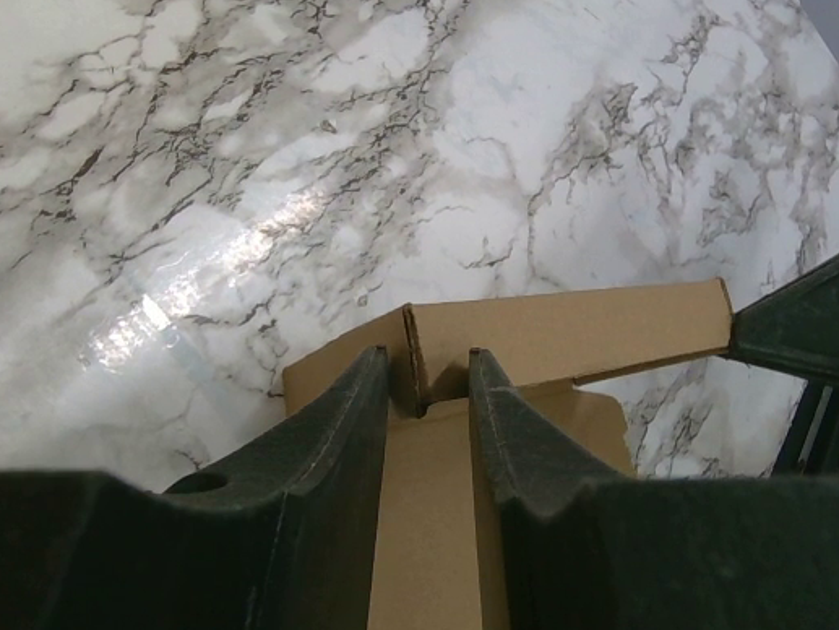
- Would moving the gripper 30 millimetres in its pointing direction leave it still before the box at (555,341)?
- nope
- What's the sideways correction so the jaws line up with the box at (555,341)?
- right by 33 millimetres
